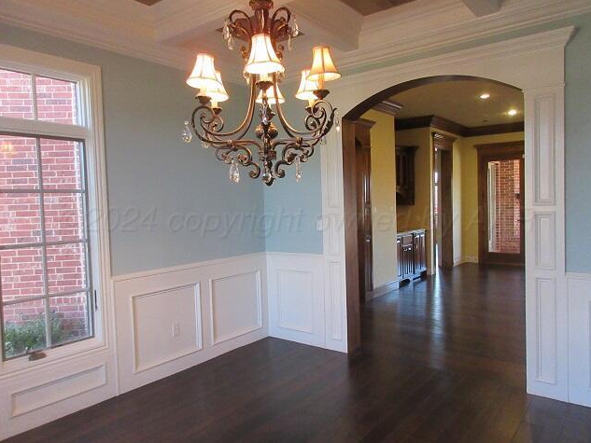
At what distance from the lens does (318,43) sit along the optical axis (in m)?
3.69

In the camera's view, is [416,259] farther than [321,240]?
Yes

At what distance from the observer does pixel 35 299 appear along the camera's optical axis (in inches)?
115

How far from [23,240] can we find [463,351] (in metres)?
3.80

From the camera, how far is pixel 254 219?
4.52 meters

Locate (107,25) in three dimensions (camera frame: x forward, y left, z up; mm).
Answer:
(3146, 1393, 1455)

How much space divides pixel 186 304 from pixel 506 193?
7428mm

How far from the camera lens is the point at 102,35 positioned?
3.14 metres

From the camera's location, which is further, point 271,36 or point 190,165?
point 190,165

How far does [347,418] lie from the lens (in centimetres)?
288

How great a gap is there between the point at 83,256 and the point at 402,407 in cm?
260

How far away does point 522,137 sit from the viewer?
27.6 feet

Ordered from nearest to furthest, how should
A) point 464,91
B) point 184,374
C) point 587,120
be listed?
point 587,120
point 184,374
point 464,91

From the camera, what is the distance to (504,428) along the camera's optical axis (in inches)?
106

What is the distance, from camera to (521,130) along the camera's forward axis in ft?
27.6

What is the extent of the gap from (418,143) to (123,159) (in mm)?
5887

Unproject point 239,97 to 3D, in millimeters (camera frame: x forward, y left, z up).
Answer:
(4377, 579, 1283)

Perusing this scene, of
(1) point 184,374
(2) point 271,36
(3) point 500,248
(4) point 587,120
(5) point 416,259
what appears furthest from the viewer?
(3) point 500,248

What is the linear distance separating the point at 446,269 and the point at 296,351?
529 centimetres

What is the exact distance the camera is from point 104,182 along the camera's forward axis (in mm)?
3219

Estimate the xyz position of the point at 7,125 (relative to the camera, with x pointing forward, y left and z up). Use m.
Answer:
(2.73, 1.86, 0.62)

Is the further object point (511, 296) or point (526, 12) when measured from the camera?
point (511, 296)

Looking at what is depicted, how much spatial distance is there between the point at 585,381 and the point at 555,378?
18 centimetres
